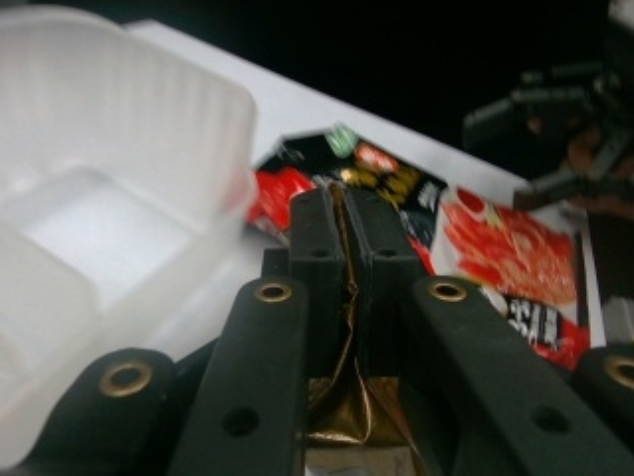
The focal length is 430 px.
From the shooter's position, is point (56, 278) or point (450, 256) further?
point (450, 256)

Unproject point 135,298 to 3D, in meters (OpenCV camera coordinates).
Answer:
(-0.068, 0.023, 0.158)

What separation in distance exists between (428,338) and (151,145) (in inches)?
8.97

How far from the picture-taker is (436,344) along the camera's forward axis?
2.58 inches

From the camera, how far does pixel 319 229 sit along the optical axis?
0.318 feet

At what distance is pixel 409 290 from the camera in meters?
0.08

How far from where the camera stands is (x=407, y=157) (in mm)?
412

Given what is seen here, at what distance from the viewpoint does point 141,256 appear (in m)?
0.24

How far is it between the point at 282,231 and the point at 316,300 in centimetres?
16.3

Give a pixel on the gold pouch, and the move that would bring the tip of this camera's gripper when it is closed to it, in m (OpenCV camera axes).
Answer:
[347,395], offset (-0.001, 0.026, -0.024)

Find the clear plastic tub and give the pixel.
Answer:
[64,197]

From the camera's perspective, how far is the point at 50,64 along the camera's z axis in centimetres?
22.5

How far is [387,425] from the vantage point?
0.09m

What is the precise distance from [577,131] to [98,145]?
336mm

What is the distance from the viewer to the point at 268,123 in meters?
0.39

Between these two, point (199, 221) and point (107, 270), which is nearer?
point (107, 270)

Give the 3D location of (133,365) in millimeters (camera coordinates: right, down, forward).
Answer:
(-26, 18, 61)

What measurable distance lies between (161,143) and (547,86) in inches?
11.12

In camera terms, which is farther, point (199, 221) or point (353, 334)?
point (199, 221)
